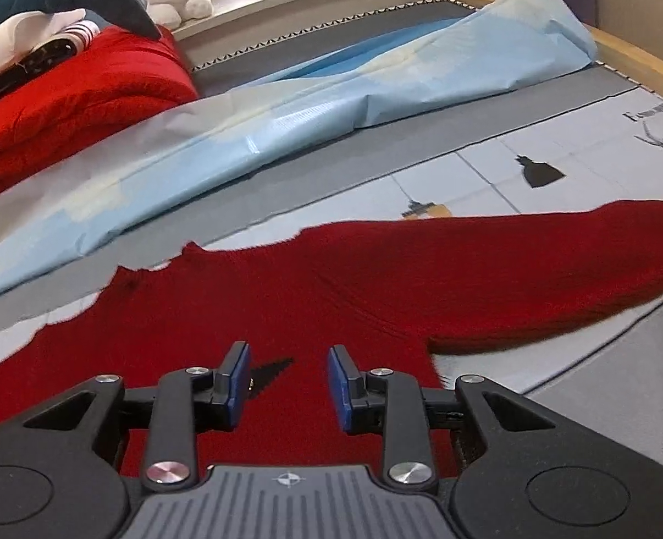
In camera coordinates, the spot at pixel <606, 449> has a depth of 6 cm.
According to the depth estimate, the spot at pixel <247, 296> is 39 cm from the camera.
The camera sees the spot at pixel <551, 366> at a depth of 29 cm.
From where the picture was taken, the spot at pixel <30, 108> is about 53 cm away.
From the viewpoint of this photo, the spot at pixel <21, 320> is 48 cm away.
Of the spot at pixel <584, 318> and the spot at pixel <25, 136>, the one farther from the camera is the spot at pixel <25, 136>.
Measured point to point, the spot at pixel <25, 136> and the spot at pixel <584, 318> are 83 cm apart.
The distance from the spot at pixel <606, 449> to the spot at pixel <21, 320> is 66 cm.
